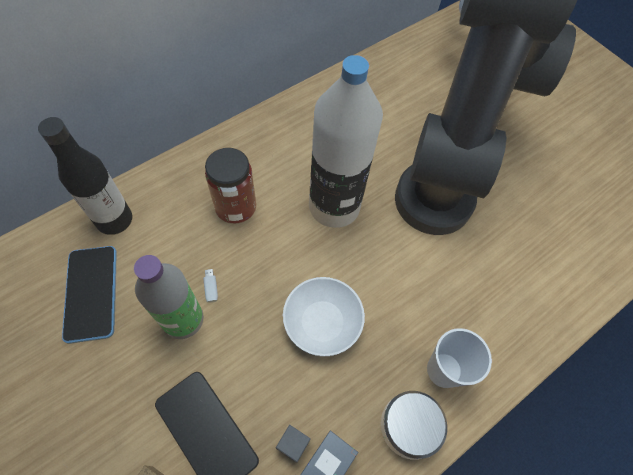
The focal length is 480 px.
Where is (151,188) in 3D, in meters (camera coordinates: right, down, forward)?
(-0.282, -0.085, 0.821)

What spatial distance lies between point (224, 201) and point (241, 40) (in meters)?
0.452

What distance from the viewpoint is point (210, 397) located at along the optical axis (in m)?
0.664

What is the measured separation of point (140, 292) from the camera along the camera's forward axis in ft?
1.889

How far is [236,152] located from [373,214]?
0.255 m

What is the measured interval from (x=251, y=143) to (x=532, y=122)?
53.9 centimetres

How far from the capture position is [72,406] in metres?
0.659

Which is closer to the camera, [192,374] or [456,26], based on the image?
[192,374]

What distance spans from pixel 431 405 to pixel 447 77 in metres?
0.644

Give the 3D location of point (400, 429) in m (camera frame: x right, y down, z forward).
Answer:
(0.111, 0.252, 0.631)

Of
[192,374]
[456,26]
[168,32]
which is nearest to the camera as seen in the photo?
[192,374]

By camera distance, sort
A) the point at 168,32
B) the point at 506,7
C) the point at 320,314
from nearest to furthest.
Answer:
the point at 506,7 < the point at 320,314 < the point at 168,32

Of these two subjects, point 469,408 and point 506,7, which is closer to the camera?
point 506,7

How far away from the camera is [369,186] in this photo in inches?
33.15

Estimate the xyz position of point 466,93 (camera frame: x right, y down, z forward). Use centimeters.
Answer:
(19.6, -18.8, 62.7)

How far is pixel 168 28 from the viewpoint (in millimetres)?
874

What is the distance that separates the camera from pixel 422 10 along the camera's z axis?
133.0 cm

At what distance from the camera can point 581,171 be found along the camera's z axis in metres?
0.877

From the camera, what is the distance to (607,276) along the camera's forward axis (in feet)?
2.568

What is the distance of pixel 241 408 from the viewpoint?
66.7cm

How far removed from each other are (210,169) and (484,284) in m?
0.462

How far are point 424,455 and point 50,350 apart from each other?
54.1cm
